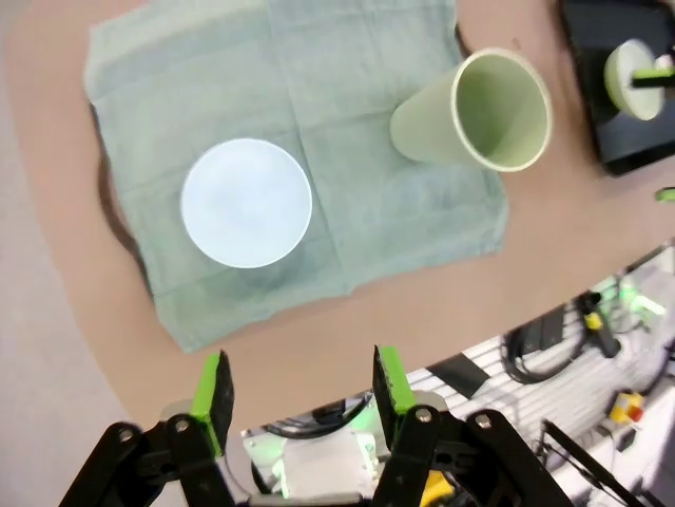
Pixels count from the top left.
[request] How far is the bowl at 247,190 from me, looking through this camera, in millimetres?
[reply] 349 millimetres.
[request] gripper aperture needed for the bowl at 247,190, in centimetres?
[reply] Around 12 centimetres, I'd say.
